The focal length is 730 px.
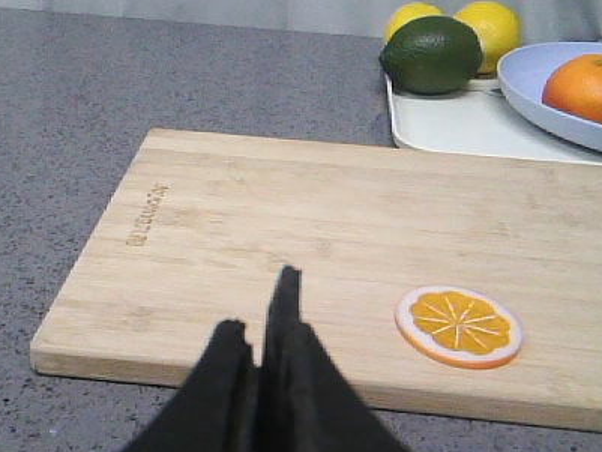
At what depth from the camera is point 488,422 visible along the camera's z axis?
1.079ft

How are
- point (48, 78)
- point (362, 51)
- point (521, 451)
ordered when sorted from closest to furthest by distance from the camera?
point (521, 451)
point (48, 78)
point (362, 51)

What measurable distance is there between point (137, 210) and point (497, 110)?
350mm

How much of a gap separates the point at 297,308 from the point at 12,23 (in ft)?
2.446

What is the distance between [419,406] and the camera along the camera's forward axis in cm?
32.6

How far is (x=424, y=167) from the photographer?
50.0 centimetres

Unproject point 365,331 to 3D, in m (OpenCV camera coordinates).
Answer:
(0.030, 0.049, 0.350)

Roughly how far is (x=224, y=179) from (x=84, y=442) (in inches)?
8.13

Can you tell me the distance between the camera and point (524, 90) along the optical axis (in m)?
0.642

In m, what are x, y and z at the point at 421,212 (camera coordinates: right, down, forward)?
(0.072, -0.008, 0.447)

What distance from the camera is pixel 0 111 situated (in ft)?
1.866

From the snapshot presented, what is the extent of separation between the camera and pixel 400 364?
1.087ft

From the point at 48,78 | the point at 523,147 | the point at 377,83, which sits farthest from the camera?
the point at 377,83

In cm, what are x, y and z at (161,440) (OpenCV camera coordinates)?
(-1.5, 2.3, 8.1)

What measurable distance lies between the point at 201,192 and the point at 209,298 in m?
0.105

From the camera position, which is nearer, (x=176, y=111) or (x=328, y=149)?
(x=328, y=149)

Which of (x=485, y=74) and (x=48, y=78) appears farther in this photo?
(x=485, y=74)

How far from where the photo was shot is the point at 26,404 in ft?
1.032

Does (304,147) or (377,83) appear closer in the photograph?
(304,147)

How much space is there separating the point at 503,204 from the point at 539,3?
0.415 metres

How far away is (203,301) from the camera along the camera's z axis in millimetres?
359

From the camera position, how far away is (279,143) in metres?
0.515

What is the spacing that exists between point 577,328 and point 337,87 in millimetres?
359
